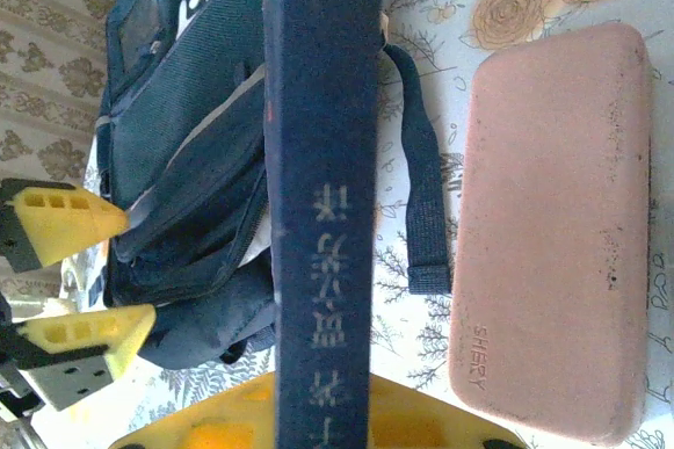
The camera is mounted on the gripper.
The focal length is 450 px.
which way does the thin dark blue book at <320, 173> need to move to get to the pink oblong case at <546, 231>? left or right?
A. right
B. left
A
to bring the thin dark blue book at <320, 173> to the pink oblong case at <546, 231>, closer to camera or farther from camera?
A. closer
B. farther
B
